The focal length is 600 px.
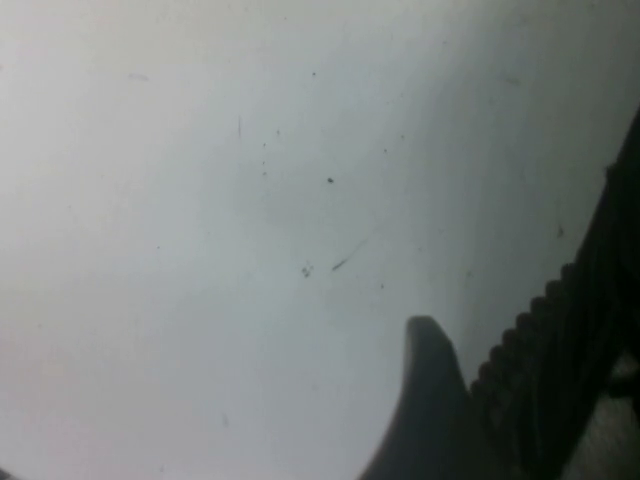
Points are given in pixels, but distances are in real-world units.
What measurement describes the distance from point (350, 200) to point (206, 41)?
69 millimetres

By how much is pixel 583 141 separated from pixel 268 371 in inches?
4.65

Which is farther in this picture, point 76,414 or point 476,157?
point 76,414

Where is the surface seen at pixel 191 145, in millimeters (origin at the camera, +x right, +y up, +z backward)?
(-39, 33, -198)

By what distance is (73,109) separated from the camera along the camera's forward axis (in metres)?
0.208

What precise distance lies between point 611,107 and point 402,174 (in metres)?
0.059

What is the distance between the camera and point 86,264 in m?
0.214

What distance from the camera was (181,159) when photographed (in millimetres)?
200

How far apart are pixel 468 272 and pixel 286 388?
0.230ft

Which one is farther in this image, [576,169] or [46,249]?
[46,249]

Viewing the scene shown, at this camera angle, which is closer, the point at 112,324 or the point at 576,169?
the point at 576,169

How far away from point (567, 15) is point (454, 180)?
0.174ft

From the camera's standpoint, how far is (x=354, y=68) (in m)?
0.182

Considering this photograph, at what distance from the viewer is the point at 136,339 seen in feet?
0.696

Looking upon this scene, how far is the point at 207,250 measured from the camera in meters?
0.201

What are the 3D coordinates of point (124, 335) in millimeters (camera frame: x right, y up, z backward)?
(-66, -31, -213)

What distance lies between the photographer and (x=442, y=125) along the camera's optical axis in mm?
177

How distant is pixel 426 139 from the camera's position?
17.8 centimetres

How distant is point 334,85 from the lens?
0.184 m

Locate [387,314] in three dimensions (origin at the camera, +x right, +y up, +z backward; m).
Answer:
(0.024, -0.021, -0.186)

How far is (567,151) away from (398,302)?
6.4cm
